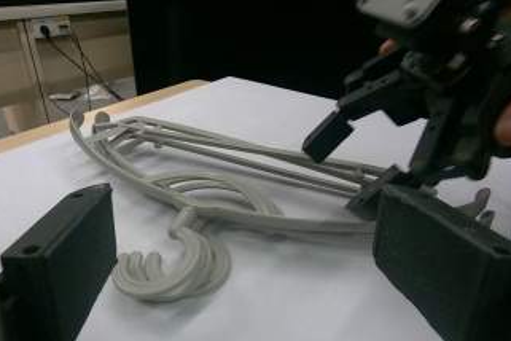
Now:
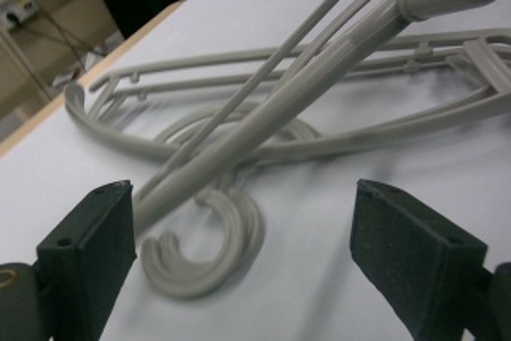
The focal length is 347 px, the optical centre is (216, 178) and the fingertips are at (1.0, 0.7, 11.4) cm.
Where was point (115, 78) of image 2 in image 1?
[141, 123]
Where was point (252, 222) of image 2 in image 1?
[219, 263]
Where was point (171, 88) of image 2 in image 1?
[182, 147]
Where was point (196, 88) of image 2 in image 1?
[202, 155]
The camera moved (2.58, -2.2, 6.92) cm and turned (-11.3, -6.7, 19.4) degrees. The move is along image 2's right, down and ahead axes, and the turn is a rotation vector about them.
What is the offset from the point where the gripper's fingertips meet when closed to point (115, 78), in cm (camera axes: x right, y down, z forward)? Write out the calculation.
Same point in image 1: (141, 123)
Lens distortion: small
Corrected for the turn = (141, 123) rotated by (11.3, 6.7, -19.4) degrees = (154, 75)
Parallax in x = 154 - 115 = 39 px
Pixels from centre = 154 - 216 = -62 px
Depth = (focal length × move right - pixels from centre × move ahead) / parallax = (347 × 2.58 - (-62) × 6.92) / 39 = (895.26 - (-429.04)) / 39 = 1324.3 / 39 = 34.0 cm
Right of the camera = (x - centre x) × depth / focal length = (115 - 216) × 34.0 / 347 = -9.9 cm
Down from the camera = (y - centre y) × depth / focal length = (78 - 178) × 34.0 / 347 = -9.8 cm
Offset = (right, down, depth) - fingertips = (-9.9, -9.8, 34.0) - (1.0, 0.7, 11.4) = (-10.9, -10.5, 22.6) cm
Would the fingertips close on that exact spot? no
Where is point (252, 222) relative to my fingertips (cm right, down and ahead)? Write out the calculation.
Same point in image 1: (219, 263)
Lens distortion: small
Corrected for the turn = (219, 263) rotated by (11.3, 6.7, -19.4) degrees = (275, 182)
Parallax in y = 182 - 222 = -40 px
Pixels from centre = 182 - 178 = 4 px
Depth = (focal length × move down - pixels from centre × move ahead) / parallax = (347 × (-2.2) - 4 × 6.92) / (-40) = (-763.4 - 27.68) / (-40) = -791.08 / (-40) = 19.8 cm
Right of the camera = (x - centre x) × depth / focal length = (252 - 216) × 19.8 / 347 = 2.1 cm
Down from the camera = (y - centre y) × depth / focal length = (222 - 178) × 19.8 / 347 = 2.5 cm
Offset = (right, down, depth) - fingertips = (2.1, 2.5, 19.8) - (1.0, 0.7, 11.4) = (1.1, 1.8, 8.4) cm
Would the fingertips close on that exact spot? no
